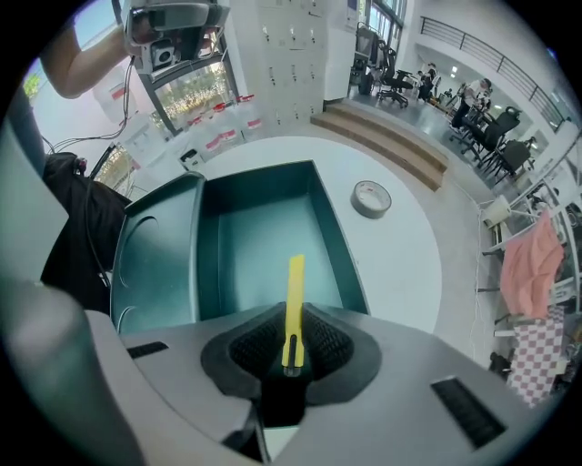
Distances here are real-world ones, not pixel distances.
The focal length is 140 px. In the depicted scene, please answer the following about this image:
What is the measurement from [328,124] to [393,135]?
910mm

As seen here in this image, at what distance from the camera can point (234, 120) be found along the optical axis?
1276mm

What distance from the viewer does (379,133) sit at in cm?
145.3

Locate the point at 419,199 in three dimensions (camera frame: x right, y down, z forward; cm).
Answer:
(132.5, -37.6, 111.4)

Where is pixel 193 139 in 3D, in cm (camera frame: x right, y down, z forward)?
(-107.0, -103.0, 110.5)

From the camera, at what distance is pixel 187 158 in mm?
1128

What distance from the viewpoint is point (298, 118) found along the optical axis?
161.4cm

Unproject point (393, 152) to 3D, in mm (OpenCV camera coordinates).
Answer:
(1198, -996, 1281)

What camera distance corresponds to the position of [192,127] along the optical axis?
1.009 metres

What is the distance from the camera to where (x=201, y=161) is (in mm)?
1243

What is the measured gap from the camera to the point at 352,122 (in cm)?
158.3

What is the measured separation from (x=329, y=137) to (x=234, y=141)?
123.0 cm

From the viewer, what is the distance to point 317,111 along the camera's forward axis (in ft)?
5.612

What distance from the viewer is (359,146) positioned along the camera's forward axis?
148.6 cm

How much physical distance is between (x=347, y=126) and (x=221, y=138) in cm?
164.1
